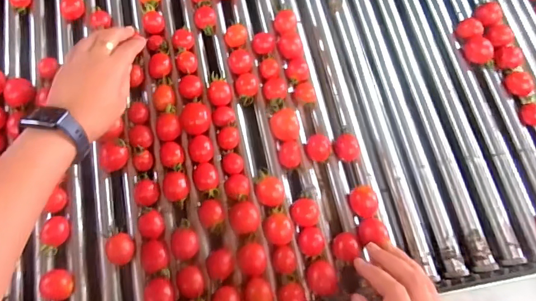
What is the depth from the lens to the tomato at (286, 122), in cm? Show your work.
Opposite edges: (285, 107), (285, 142)
True size across the view ≈ 3.9 cm
Size in the image = 142 - 107 = 35 px
Focal length ≈ 430 px
Depth = focal length · true size / size in the image = 430 · 3.9 / 35 = 47.9 cm
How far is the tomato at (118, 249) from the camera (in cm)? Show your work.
Opposite edges: (120, 232), (120, 266)
True size across the view ≈ 3.5 cm
Size in the image = 266 - 232 = 34 px
Depth = focal length · true size / size in the image = 430 · 3.5 / 34 = 44.3 cm
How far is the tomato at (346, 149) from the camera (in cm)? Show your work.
Opposite edges: (346, 133), (346, 163)
True size across the view ≈ 3.3 cm
Size in the image = 163 - 133 = 30 px
Depth = focal length · true size / size in the image = 430 · 3.3 / 30 = 47.3 cm
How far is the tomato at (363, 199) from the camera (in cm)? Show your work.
Opposite edges: (363, 185), (363, 218)
True size across the view ≈ 3.6 cm
Size in the image = 218 - 185 = 33 px
Depth = focal length · true size / size in the image = 430 · 3.6 / 33 = 46.9 cm
